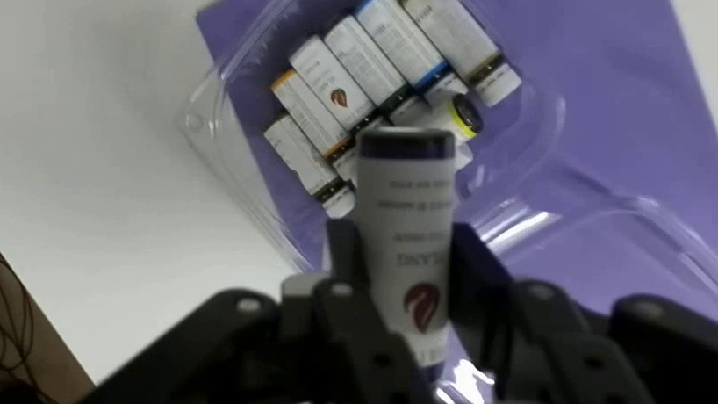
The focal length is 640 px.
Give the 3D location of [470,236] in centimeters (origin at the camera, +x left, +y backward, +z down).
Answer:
(-2.7, -16.3, 0.8)

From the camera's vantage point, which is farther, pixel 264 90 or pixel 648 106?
pixel 264 90

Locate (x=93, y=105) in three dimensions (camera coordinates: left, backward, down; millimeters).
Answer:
(208, -484, -75)

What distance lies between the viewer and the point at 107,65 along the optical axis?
1.534 feet

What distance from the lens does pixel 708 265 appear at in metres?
0.366

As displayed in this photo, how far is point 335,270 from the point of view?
0.459 ft

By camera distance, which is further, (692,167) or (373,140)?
(692,167)

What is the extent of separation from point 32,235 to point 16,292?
52.95 inches

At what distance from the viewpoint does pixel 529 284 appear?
13.5 centimetres

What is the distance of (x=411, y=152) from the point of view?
15.8 cm

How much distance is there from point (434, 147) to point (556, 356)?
0.068m

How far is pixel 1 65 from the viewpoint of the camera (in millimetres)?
506

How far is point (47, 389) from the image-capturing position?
1.767 metres

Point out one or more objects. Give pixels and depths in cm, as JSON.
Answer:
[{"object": "open lid", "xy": [639, 248], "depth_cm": 37.6}, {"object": "bowl", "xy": [284, 42], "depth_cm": 40.1}, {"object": "whitish bottle", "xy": [405, 210], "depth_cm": 15.8}, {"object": "purple mat", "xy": [635, 74], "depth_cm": 34.9}]

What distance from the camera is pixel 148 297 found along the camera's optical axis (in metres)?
0.523

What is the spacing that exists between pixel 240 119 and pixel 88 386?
153.4cm

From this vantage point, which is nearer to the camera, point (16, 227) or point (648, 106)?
point (648, 106)

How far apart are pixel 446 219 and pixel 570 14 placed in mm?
231
